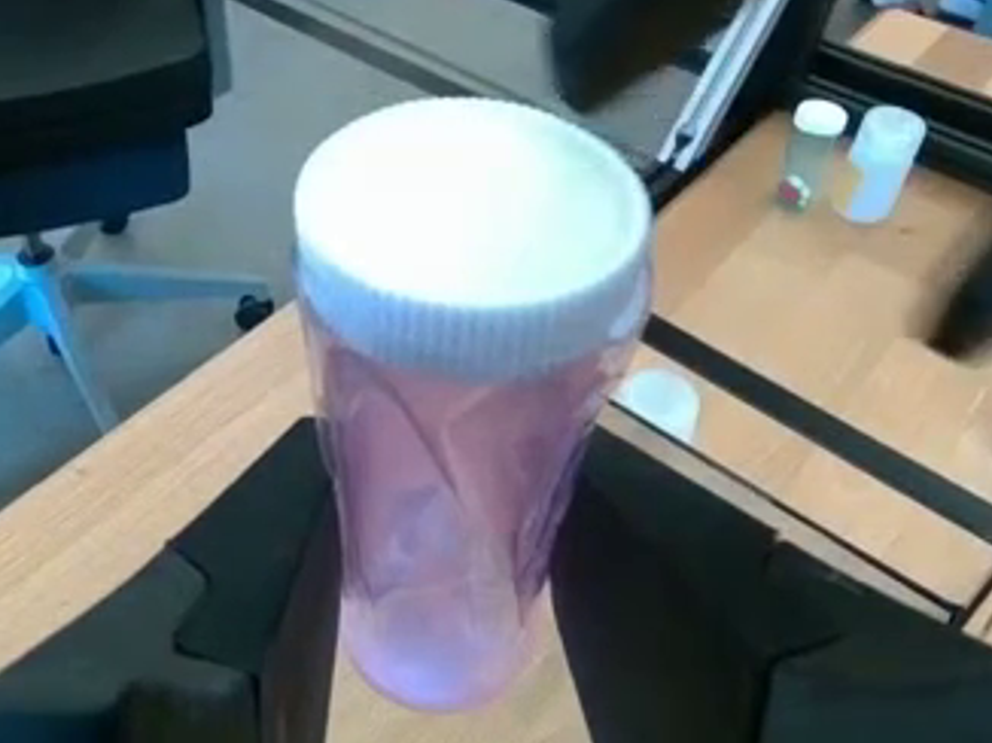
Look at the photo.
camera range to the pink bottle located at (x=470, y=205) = 7.1cm
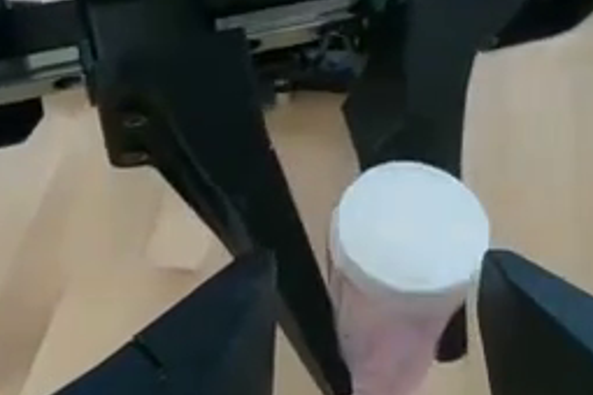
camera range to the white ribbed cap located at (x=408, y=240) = 12.9cm
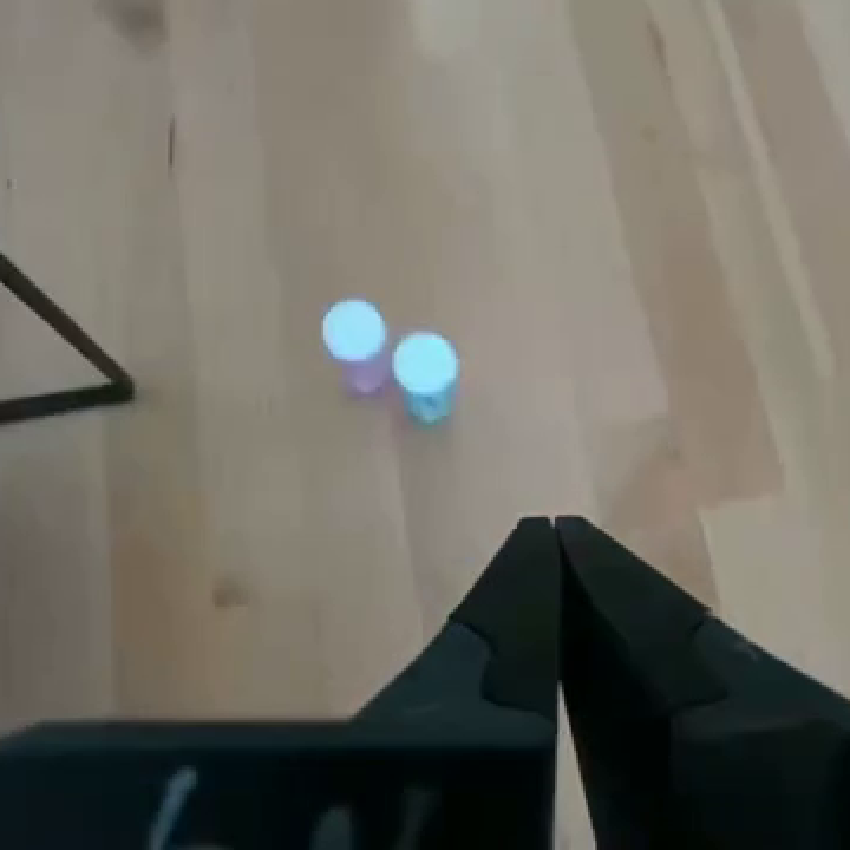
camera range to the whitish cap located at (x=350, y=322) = 33.0cm
